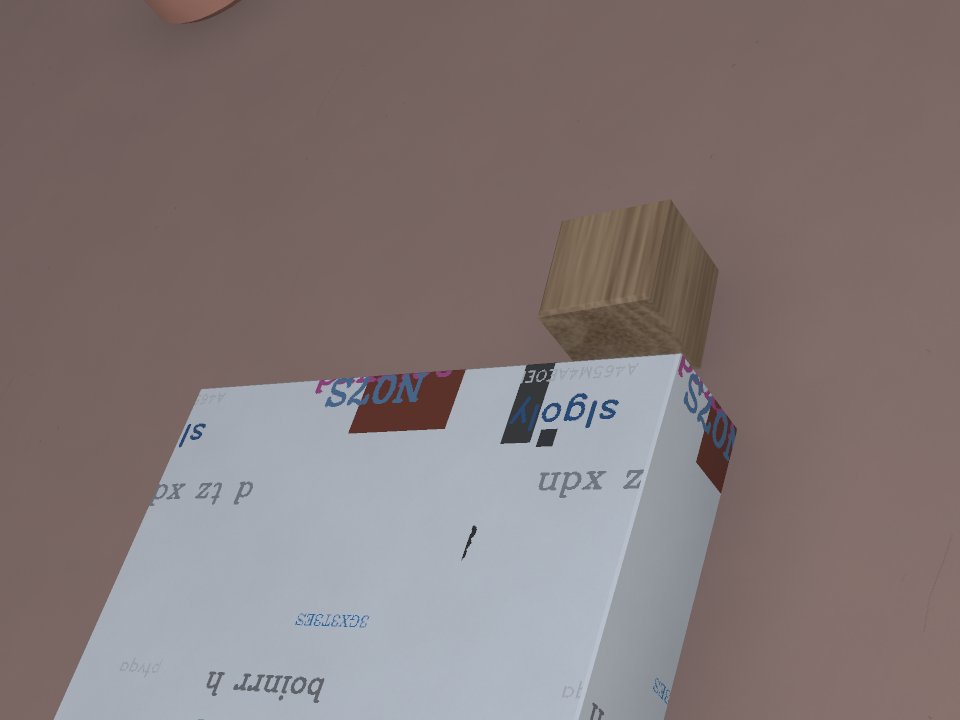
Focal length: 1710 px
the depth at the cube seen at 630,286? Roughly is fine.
49cm

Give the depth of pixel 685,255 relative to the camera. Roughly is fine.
51cm

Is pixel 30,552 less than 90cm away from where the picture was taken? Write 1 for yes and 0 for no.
1

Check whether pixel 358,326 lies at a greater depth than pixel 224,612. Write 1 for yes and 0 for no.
1

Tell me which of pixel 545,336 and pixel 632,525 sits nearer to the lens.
pixel 632,525

